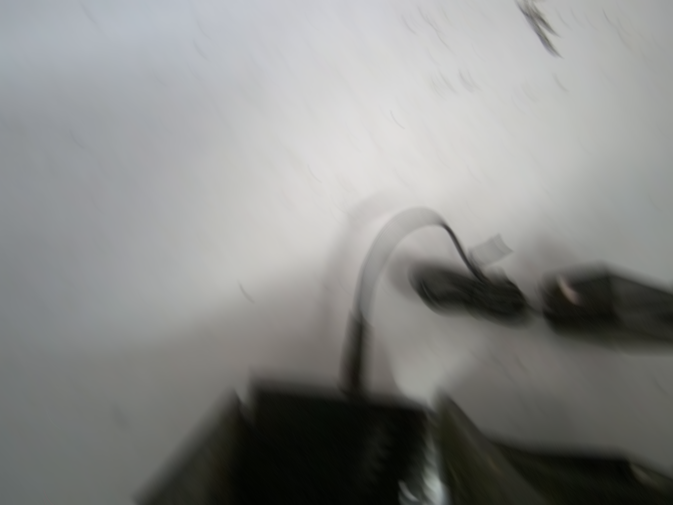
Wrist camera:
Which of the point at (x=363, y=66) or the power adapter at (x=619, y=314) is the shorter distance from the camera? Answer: The power adapter at (x=619, y=314)
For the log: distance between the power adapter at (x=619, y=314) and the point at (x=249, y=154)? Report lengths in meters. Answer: About 0.195m
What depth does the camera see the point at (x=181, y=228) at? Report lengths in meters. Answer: About 0.129m
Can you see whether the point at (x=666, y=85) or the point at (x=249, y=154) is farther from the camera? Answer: The point at (x=666, y=85)
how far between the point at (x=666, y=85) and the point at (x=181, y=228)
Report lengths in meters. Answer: About 0.406m
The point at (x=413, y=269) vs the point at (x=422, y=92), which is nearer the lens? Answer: The point at (x=413, y=269)
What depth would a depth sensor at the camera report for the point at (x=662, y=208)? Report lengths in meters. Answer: About 0.202m
